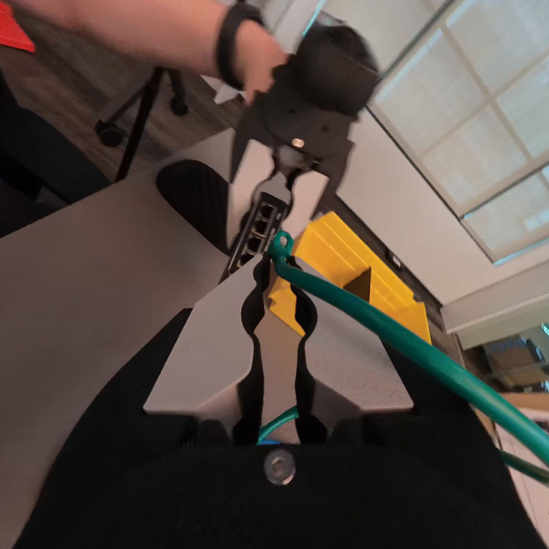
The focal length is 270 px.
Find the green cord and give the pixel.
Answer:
[414,347]

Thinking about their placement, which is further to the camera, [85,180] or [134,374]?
[85,180]

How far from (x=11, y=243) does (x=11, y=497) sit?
0.201 m

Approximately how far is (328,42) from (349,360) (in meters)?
0.137

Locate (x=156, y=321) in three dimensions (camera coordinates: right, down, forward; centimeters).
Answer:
(-12.8, 5.2, 30.0)

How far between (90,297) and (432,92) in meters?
2.923

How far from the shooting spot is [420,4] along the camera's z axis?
196.7 cm

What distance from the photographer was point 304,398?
7.7cm

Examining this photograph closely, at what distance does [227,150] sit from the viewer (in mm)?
575

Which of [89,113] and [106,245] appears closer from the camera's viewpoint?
[106,245]

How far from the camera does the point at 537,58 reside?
1961 mm

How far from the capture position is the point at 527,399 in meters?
0.370

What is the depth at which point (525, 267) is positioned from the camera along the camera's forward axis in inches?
109.59

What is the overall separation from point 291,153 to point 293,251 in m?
0.230

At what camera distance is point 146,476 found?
1.94 inches

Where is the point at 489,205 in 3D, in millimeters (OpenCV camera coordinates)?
(2154, -674, 2607)

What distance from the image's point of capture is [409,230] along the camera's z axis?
2902 mm

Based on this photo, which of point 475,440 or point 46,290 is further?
point 46,290

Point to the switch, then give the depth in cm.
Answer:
[258, 232], 23.5 cm
